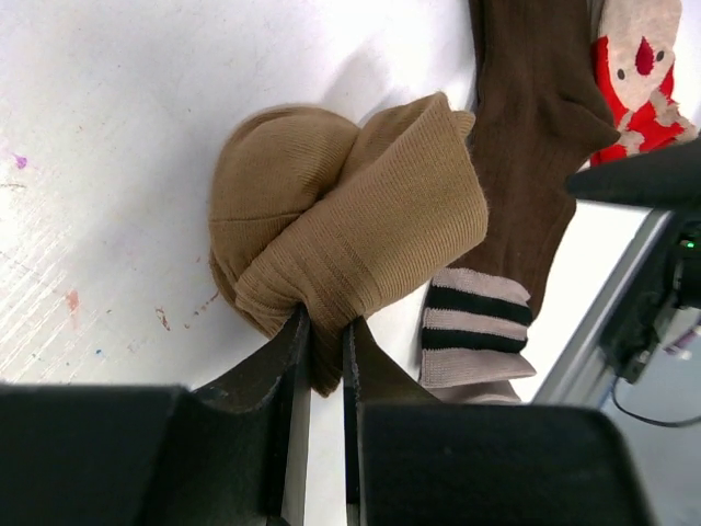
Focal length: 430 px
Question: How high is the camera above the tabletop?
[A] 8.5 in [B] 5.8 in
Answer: B

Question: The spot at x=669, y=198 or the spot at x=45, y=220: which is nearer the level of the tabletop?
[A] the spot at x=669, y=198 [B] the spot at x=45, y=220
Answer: B

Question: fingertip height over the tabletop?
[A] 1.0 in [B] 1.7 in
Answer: A

